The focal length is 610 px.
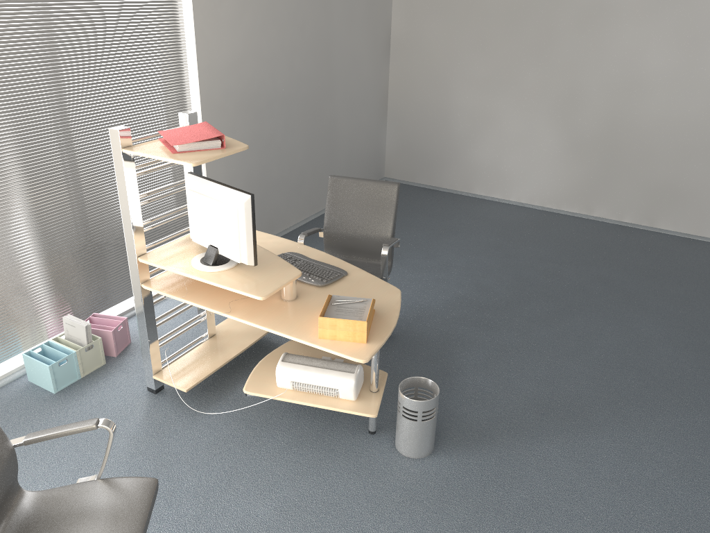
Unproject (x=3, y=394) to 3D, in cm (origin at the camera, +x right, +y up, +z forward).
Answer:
(-206, -75, 360)

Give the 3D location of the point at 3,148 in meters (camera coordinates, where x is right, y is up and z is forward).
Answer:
(-1.97, 0.66, 3.44)

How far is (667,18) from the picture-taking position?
18.2 ft

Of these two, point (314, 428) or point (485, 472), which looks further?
point (314, 428)

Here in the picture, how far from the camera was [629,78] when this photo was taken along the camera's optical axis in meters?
5.87

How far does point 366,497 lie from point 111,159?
2.73 meters

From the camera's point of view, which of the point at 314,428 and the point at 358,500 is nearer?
the point at 358,500

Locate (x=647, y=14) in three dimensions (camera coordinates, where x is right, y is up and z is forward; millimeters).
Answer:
(2666, 2293, 5610)

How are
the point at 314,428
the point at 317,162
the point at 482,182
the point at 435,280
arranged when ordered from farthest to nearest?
the point at 482,182
the point at 317,162
the point at 435,280
the point at 314,428

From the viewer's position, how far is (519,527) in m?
2.81

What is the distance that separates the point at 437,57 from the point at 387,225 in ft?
11.3

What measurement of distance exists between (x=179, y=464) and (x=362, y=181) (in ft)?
6.75

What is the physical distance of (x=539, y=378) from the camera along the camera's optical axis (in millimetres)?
3871

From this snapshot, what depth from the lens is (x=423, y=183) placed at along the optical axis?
737 cm

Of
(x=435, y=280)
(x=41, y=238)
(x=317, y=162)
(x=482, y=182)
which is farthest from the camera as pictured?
(x=482, y=182)

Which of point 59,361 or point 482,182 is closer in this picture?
point 59,361

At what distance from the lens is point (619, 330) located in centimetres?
443

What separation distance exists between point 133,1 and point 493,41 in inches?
149

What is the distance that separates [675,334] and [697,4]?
3.04 m

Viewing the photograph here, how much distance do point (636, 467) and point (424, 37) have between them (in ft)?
16.6

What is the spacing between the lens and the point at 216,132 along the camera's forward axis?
305cm

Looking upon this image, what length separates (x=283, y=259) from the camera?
3.28 m

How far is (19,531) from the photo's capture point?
2131 mm
